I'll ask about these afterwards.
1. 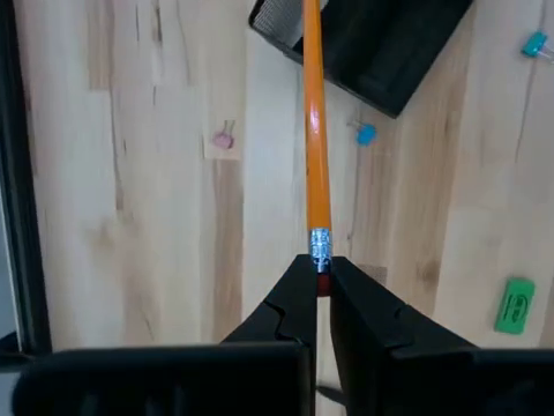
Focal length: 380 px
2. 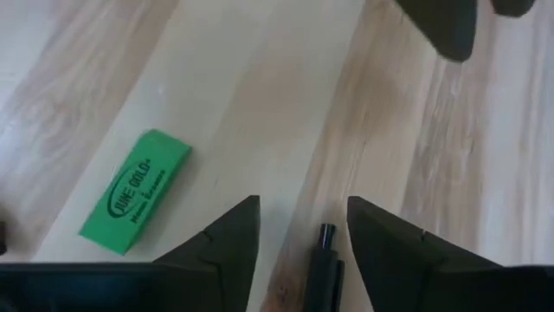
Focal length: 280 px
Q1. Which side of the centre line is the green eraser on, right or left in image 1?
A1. right

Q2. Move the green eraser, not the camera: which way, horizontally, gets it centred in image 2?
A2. right

